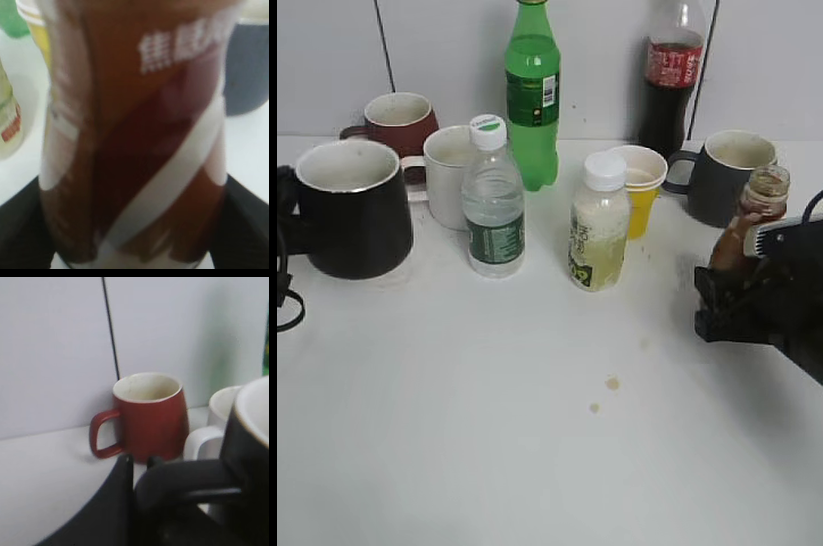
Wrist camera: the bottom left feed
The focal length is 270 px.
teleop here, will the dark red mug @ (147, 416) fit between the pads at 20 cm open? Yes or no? Yes
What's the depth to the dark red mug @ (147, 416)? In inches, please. Around 11.0 in
